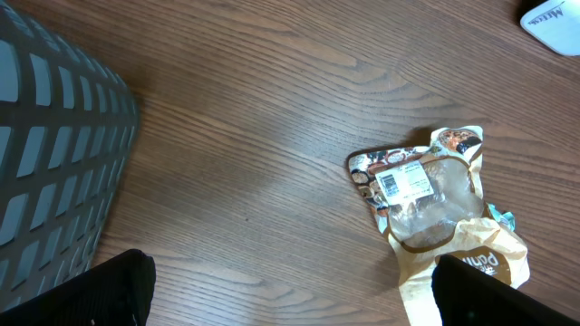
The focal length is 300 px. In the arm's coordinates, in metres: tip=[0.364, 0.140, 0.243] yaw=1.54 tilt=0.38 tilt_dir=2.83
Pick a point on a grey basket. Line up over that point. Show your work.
Grey basket: at (69, 113)
Spot straight below the gripper: (266, 172)
Offset right in the picture ≈ -0.115 m
Offset up in the picture ≈ 0.053 m
Picture right, in the arm's axes = (cos(yaw), sin(yaw)) = (cos(1.54), sin(1.54)) = (0.031, 1.000)
Picture up, in the arm's axes = (-sin(yaw), cos(yaw)) = (-1.000, 0.031)
Move = offset right × picture right + offset up × picture up = -0.115 × (0.031, 1.000) + 0.053 × (-1.000, 0.031) = (-0.057, -0.113) m
New position = tip + move = (0.364, 0.140) + (-0.057, -0.113) = (0.307, 0.027) m
Length of the move = √((-0.057)² + (-0.113)²) = 0.127 m
Lined up already (within 0.02 m)? 0.127 ≥ 0.02, so no
